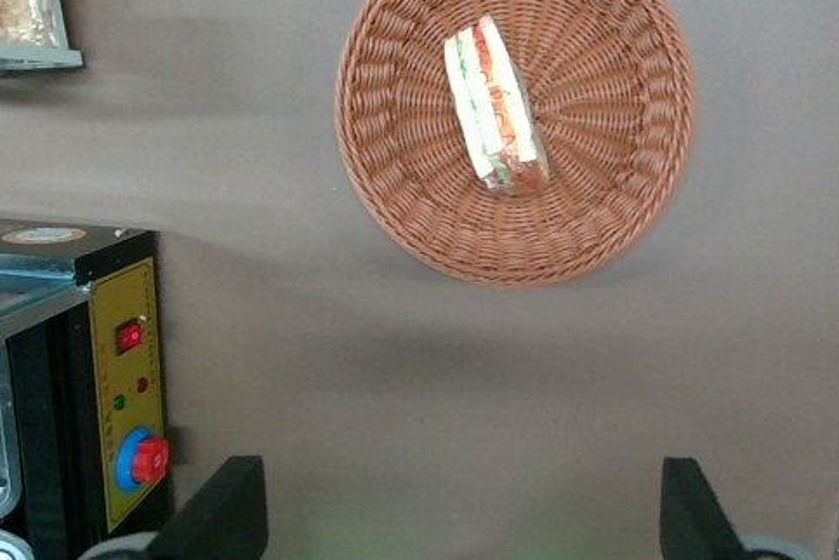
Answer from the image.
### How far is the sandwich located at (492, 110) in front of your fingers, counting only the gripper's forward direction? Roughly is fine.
About 0.36m along the axis.

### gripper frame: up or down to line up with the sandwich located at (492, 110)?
You'd move up.

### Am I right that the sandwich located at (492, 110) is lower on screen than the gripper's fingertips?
No.

